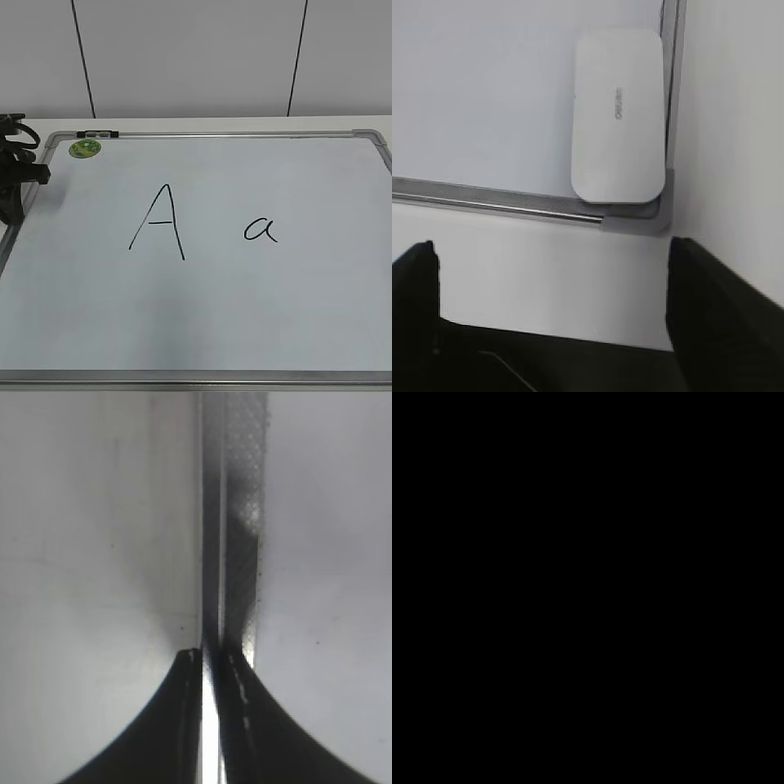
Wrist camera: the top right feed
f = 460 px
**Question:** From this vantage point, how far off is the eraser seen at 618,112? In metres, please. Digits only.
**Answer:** 0.312

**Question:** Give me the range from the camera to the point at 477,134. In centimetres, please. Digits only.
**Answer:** 33.6

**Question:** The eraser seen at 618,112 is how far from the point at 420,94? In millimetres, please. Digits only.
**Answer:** 152

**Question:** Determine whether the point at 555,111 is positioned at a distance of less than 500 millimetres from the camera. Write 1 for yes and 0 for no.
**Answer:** 1

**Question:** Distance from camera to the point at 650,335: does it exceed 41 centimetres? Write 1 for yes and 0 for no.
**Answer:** 0

